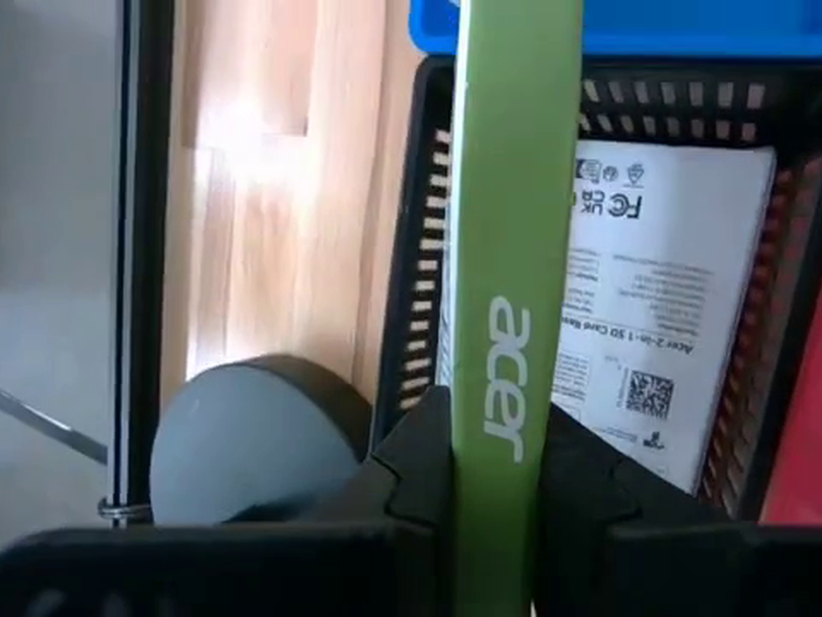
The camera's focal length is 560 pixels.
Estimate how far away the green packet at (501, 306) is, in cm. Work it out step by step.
True size ≈ 1.3 cm
Opposite edges: (454, 303), (559, 310)
Size in pixels = sqrt((559 - 454)^2 + (310 - 303)^2) = 105 px
Distance from the camera = focal length * true size / size in pixels = 560 * 1.3 / 105 = 6.9 cm
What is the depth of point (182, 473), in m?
0.267
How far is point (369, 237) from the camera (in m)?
0.239
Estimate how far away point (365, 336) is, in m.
0.241
